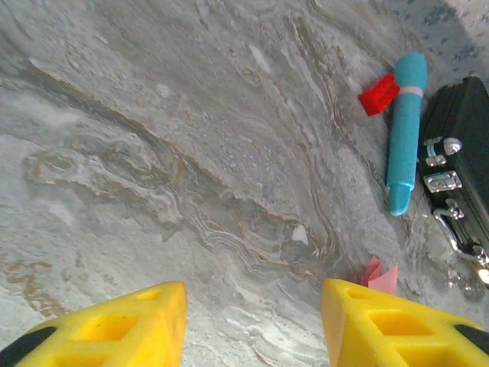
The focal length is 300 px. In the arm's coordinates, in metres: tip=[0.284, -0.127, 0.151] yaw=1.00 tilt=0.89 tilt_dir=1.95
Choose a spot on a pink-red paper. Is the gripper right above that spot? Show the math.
Pink-red paper: pixel (384, 283)
Spot straight below the gripper: (134, 275)
Error right in the picture ≈ 0.264 m
Error up in the picture ≈ -0.016 m
Picture right, in the arm's axes = (cos(yaw), sin(yaw)) = (cos(1.00), sin(1.00)) = (0.540, 0.841)
Picture up, in the arm's axes = (-sin(yaw), cos(yaw)) = (-0.841, 0.540)
Move = error right × picture right + error up × picture up = 0.264 × (0.540, 0.841) + (-0.016) × (-0.841, 0.540) = (0.156, 0.213) m
Target = tip + move = (0.284, -0.127) + (0.156, 0.213) = (0.440, 0.086) m
Distance to move = √(0.156² + 0.213²) = 0.264 m
Lined up (within 0.02 m)? 0.264 ≥ 0.02, so no
